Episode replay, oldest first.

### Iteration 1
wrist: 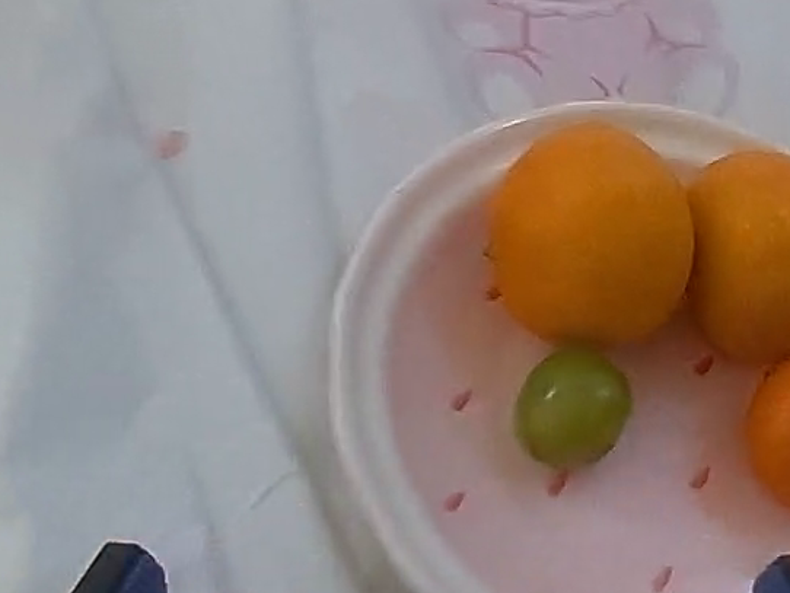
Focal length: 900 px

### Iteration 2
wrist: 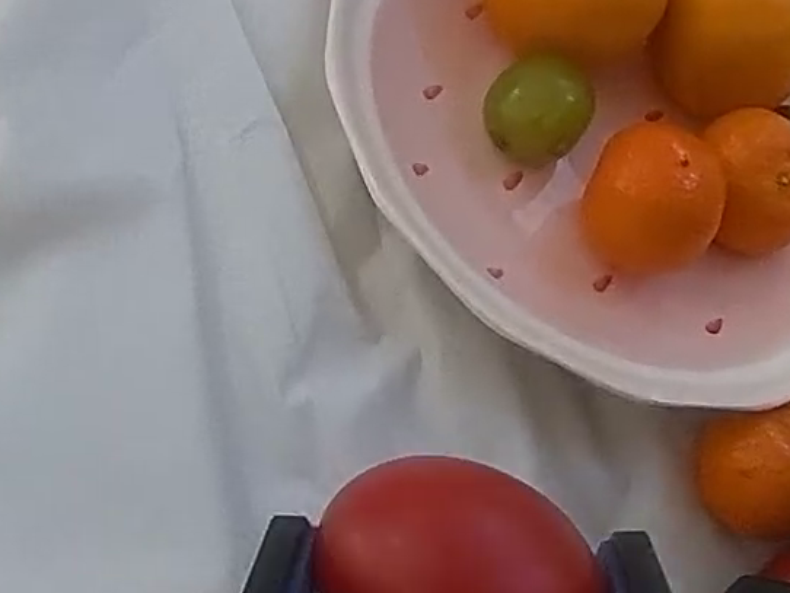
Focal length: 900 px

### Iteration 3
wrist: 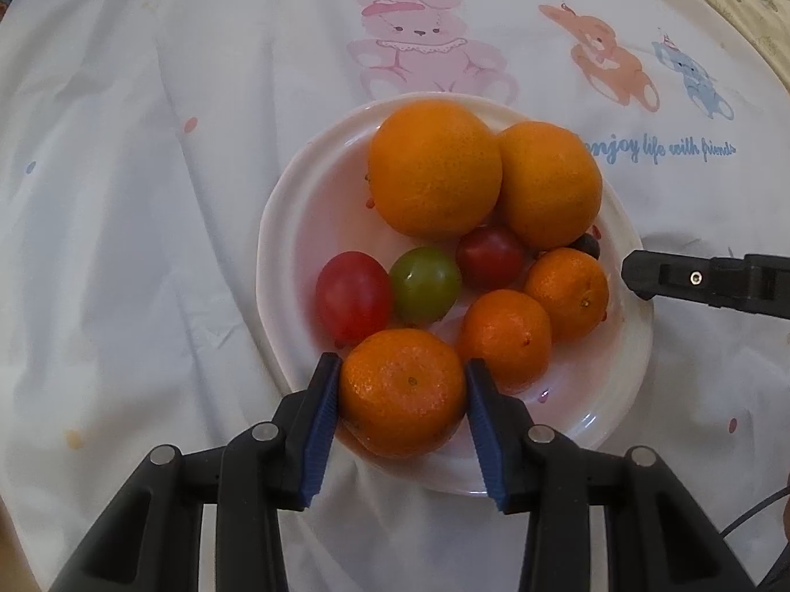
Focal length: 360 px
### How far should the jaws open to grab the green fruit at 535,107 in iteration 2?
Approximately 3.0 centimetres.

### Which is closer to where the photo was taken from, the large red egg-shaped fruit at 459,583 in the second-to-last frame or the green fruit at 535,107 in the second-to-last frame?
The large red egg-shaped fruit sits closer.

